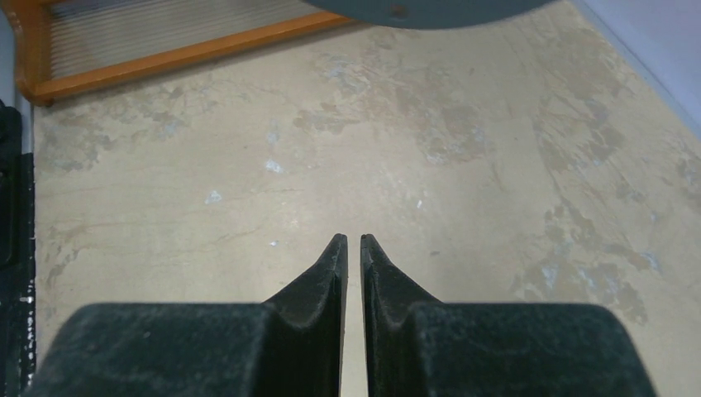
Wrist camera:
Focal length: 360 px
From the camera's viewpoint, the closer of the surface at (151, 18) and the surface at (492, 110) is the surface at (492, 110).
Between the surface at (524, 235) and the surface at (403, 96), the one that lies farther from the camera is the surface at (403, 96).
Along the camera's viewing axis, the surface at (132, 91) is 434 mm out.
